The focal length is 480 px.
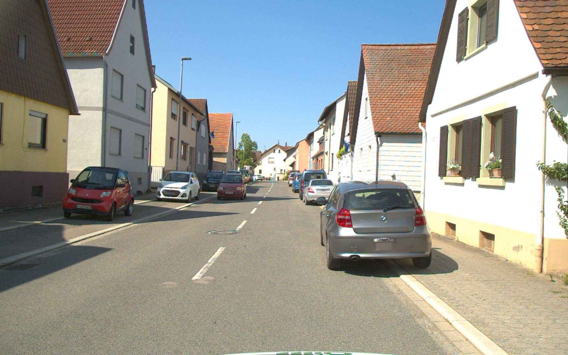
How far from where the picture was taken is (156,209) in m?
19.4

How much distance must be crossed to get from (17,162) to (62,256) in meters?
8.41

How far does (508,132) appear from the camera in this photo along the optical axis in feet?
30.0

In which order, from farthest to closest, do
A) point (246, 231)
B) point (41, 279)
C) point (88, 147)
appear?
point (88, 147) → point (246, 231) → point (41, 279)

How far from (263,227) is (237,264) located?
5760 mm

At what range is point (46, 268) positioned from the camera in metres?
7.86

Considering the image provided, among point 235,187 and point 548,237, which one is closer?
point 548,237

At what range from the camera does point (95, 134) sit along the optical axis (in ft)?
74.2

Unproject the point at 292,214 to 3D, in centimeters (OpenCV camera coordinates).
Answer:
(17, 150, 1911)

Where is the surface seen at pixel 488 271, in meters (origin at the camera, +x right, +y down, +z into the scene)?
(3.22, 1.48, 7.69)

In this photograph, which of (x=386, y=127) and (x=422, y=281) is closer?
(x=422, y=281)

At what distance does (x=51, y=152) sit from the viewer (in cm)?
1773

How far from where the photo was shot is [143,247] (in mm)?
10238

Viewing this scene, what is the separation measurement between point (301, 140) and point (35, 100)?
63.6 meters

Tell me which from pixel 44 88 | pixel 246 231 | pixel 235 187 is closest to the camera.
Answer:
pixel 246 231

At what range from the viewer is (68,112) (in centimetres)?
1898

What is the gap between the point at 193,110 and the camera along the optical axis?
4566cm

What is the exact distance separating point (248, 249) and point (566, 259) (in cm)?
580

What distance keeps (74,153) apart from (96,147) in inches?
47.0

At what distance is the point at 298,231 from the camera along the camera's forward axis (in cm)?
1316

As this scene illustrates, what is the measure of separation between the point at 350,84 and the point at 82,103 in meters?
17.0

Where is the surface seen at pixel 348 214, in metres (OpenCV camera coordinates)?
(0.94, 0.60, 7.56)

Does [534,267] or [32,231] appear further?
[32,231]
